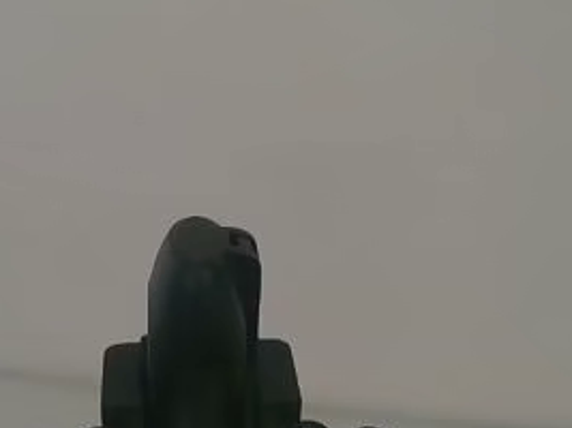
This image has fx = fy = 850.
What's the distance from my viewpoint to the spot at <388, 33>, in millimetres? ~490 millimetres
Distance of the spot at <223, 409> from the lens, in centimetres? ~15.6 centimetres
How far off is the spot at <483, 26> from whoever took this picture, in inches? ~19.0 inches
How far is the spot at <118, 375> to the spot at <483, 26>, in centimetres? ~37.6 centimetres
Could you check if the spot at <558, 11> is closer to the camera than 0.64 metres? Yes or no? yes
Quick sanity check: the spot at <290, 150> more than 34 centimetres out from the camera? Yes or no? yes
